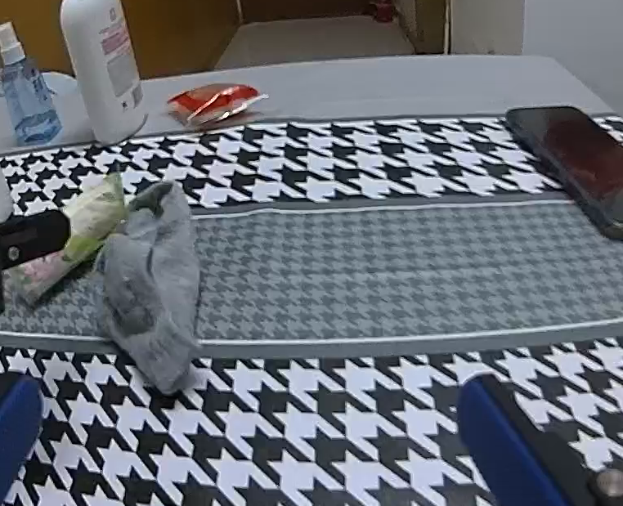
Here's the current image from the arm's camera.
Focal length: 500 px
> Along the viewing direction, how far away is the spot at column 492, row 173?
33.1 cm or so.
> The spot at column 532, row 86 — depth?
45.2 cm.
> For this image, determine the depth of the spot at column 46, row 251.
Estimated at 18.9 cm.
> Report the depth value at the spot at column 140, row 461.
That's 18.5 cm.
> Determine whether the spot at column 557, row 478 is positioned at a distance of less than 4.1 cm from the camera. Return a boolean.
False
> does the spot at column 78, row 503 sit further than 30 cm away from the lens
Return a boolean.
False
